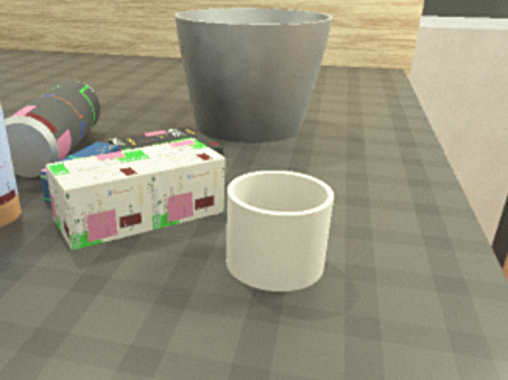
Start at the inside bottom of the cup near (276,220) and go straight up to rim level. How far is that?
0.043 m

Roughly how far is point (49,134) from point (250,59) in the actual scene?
0.183 m

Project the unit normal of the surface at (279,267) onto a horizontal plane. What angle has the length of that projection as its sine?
90°

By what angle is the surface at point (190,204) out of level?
90°

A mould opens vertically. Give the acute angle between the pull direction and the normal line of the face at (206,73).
79°

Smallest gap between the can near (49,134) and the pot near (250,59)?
0.090 m

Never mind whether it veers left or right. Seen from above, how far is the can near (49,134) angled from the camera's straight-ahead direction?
2°

